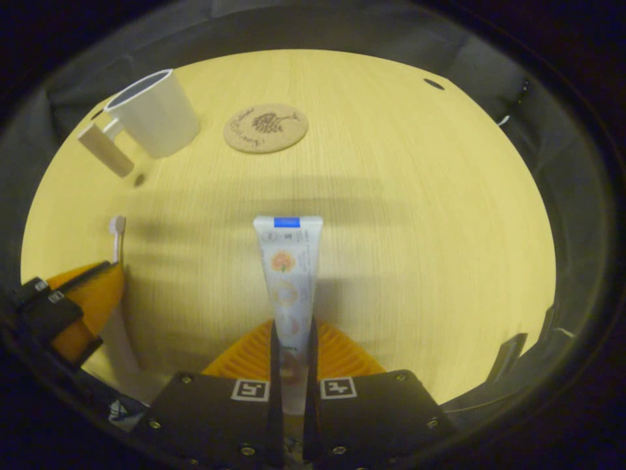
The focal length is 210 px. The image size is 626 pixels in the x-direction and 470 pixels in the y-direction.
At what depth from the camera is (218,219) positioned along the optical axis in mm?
167

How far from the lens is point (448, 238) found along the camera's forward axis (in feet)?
0.590

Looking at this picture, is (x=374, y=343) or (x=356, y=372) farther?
(x=374, y=343)

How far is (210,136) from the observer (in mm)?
199

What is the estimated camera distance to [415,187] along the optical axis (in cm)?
19.5

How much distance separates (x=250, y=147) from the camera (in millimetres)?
191

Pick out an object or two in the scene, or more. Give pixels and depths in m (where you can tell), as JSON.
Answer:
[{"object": "coaster", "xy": [265, 128], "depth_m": 0.203}, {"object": "toothpaste", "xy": [288, 274]}]

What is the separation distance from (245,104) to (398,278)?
0.287m

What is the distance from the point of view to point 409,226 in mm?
179

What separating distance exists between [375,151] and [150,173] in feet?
0.802

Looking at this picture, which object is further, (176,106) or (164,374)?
(176,106)

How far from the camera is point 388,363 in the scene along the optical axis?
13.9cm

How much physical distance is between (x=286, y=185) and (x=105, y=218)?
21.2 centimetres

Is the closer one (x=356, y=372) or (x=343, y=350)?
(x=356, y=372)

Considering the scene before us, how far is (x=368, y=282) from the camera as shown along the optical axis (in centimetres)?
16.0

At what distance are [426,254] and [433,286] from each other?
0.032 metres

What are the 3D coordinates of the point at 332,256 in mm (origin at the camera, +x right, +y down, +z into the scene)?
(15, 18, 165)

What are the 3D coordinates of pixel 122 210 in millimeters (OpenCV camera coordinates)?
(-201, -38, 161)
